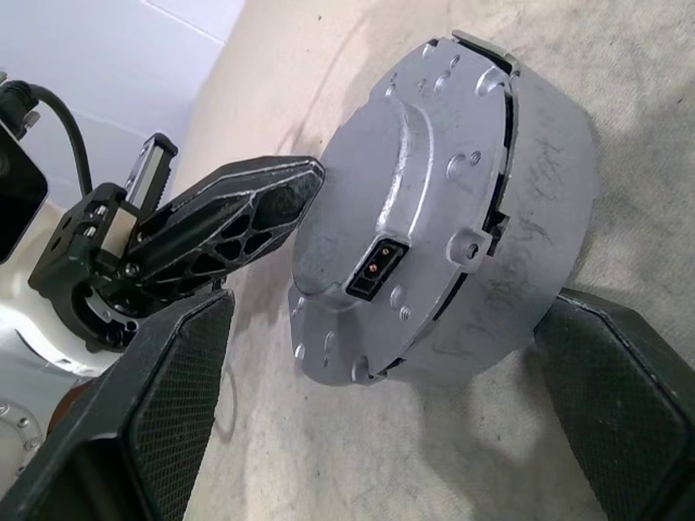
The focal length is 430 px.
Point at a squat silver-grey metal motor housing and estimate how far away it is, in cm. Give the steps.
Pixel: (440, 236)
Endpoints: (393, 377), (501, 51)
Apparent size = √((501 − 393)² + (377 − 51)²) = 343 px
Physical size ≈ 7.0 cm
Distance = focal length × physical size / apparent size = 430 × 7.0 / 343 = 8.8 cm
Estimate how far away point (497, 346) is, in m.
0.089
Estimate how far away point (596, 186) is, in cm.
9.3
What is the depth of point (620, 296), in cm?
8.6
